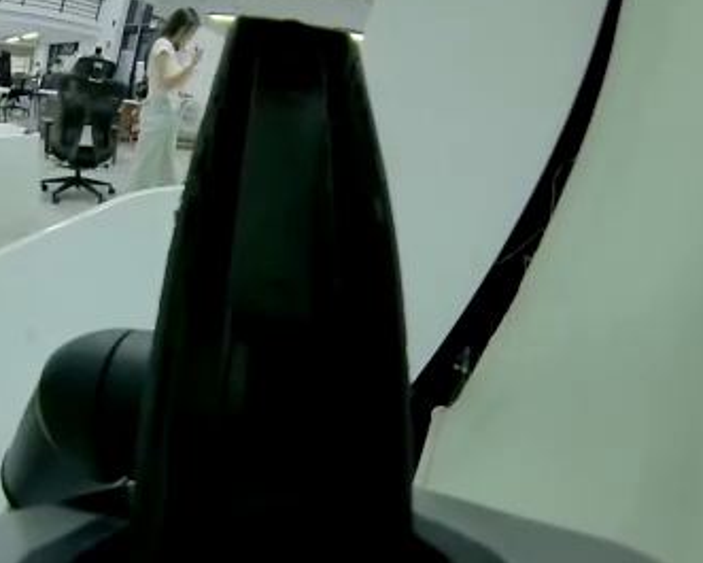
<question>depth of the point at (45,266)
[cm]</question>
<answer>59.1 cm, roughly.</answer>
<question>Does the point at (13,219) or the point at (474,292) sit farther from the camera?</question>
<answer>I think the point at (13,219).</answer>
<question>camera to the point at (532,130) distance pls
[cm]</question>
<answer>Looks like 28.5 cm.</answer>
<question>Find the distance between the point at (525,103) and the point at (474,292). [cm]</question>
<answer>Best guess: 18.9 cm.</answer>
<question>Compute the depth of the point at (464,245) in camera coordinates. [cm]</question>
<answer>Roughly 32.9 cm.</answer>
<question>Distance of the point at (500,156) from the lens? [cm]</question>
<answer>The point at (500,156) sits about 30.0 cm away.</answer>
